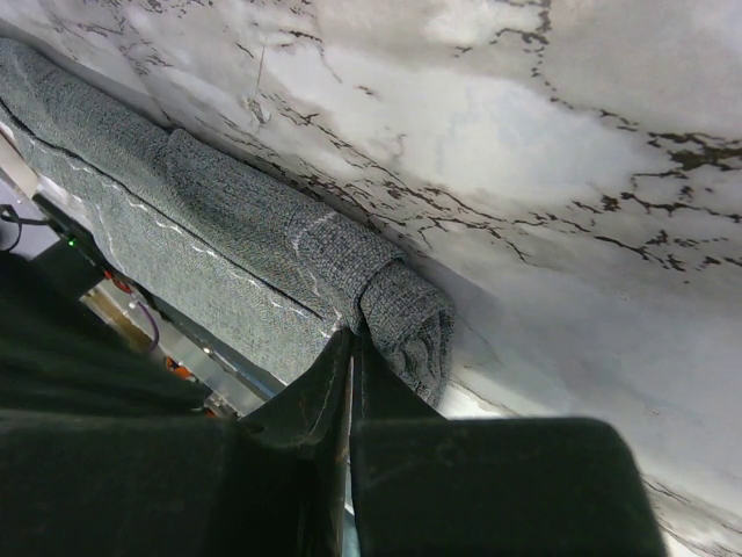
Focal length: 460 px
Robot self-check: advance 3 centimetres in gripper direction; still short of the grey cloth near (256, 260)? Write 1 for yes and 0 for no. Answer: 0
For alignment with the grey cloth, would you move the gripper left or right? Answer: left
